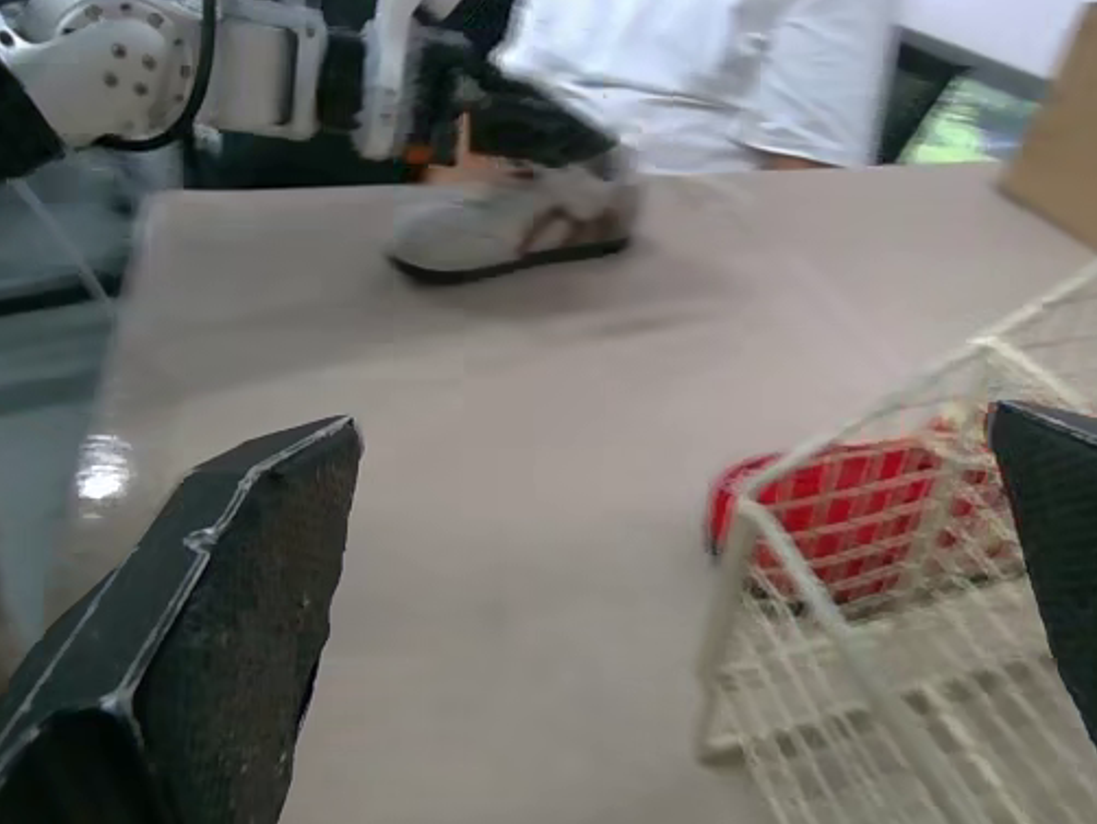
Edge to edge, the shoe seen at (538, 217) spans 0.05 metres.
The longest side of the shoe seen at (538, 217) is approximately 0.15 metres.
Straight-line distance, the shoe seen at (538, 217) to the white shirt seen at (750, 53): 0.47 metres.
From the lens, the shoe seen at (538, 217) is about 0.48 metres away.
